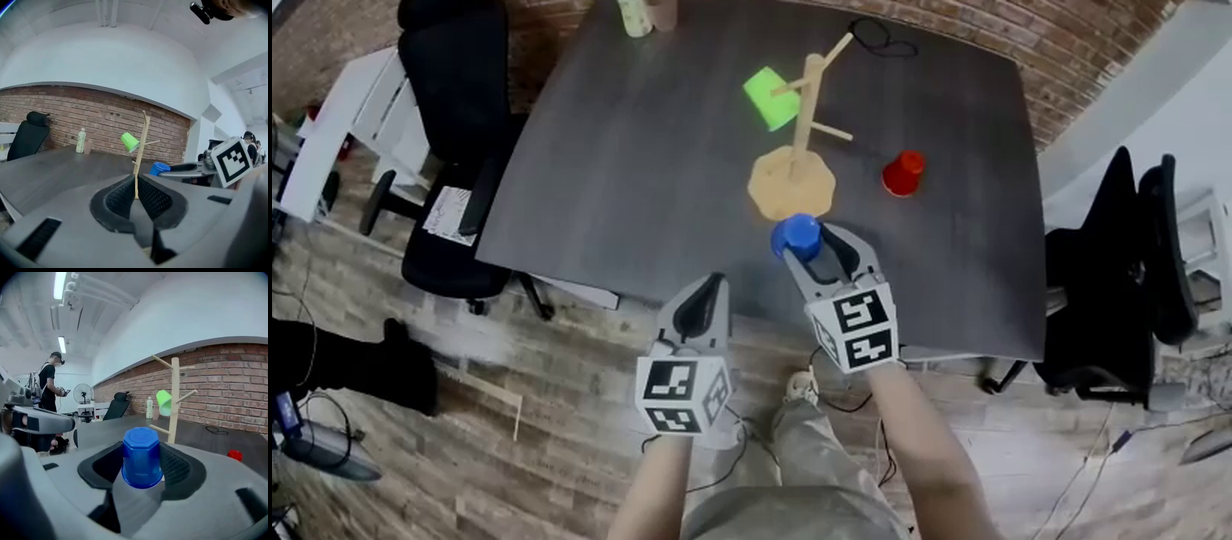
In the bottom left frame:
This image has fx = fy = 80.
depth to the blue cup at [142, 458]: 3.7 inches.
point [105, 431] depth estimate: 19.9 inches.
the blue cup at [142, 458] to point [154, 420] dist: 26.5 inches.
lens-to-point [154, 420] distance: 29.0 inches.
camera depth of point [180, 407]: 27.2 inches.
depth to point [169, 469]: 3.0 inches.
lens-to-point [144, 404] distance: 43.0 inches.
nearest to cam (point [86, 398]|point [124, 379]): Point [124, 379].
